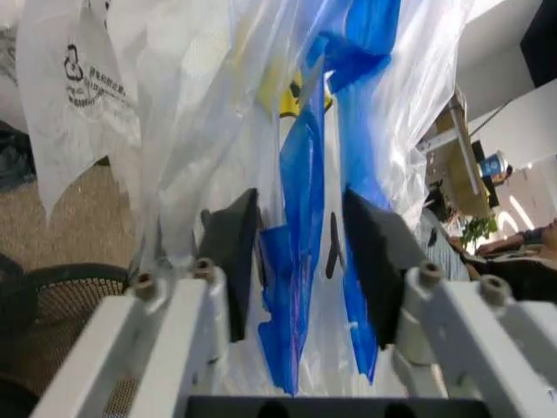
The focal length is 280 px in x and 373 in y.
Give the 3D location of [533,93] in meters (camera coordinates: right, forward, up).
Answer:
(3.879, 4.281, 1.331)

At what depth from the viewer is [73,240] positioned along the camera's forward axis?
411mm

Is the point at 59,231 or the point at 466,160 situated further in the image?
the point at 466,160

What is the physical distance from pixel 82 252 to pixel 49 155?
28.5 cm

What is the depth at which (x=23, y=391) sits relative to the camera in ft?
1.057

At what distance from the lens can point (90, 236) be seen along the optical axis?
433 millimetres

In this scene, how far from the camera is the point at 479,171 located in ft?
4.640

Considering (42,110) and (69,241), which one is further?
(69,241)

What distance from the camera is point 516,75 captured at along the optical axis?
450.4 cm

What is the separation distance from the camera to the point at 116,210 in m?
0.478

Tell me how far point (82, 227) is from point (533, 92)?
5.853m

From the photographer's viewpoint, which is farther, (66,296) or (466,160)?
(466,160)

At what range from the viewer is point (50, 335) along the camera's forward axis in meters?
0.356

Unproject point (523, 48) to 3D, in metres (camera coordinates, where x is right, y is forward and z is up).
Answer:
(3.992, 4.579, 1.977)

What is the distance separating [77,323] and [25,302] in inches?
2.41

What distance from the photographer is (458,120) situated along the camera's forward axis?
4.736 feet

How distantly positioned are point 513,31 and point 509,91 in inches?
25.52
